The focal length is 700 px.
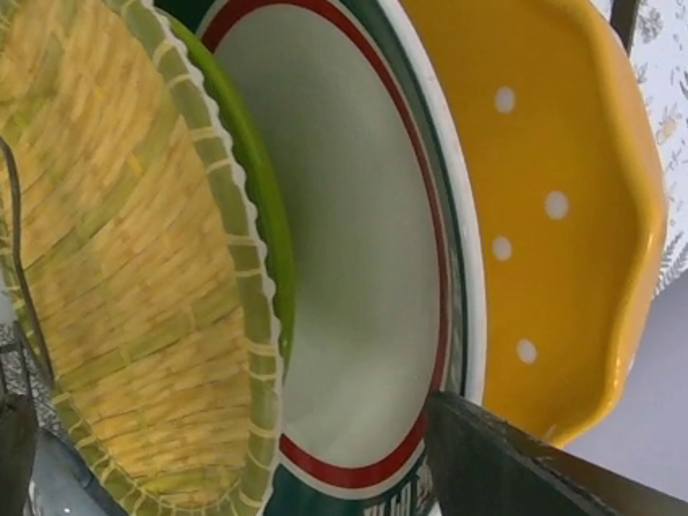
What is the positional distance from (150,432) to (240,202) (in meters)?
0.12

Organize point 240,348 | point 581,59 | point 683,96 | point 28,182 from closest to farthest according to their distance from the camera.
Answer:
point 240,348 < point 581,59 < point 28,182 < point 683,96

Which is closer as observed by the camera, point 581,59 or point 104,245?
point 581,59

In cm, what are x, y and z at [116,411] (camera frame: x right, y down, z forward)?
(-8.2, 5.5, 24.2)

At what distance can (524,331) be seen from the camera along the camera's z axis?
0.23m

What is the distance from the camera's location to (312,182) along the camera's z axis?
8.35 inches

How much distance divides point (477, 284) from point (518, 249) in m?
0.09

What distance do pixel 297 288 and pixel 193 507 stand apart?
0.08 m

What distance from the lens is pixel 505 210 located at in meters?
0.23

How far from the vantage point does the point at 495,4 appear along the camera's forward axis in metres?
0.21

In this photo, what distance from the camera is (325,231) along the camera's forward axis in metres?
0.21

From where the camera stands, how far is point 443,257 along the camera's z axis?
161mm

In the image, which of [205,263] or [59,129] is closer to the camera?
[205,263]

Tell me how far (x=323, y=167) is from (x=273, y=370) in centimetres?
7.8

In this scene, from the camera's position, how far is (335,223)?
0.677 feet

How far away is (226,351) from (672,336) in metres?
0.47

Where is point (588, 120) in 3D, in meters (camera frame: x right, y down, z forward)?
(0.060, -0.034, 0.192)

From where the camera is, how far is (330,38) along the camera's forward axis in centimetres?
18.8

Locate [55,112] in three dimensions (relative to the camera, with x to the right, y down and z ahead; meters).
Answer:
(-0.093, -0.047, 0.220)

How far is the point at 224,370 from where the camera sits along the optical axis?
0.582 ft

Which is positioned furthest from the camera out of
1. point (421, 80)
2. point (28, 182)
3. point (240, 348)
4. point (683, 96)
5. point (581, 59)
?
point (683, 96)

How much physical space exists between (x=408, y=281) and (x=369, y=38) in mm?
59

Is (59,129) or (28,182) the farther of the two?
(28,182)
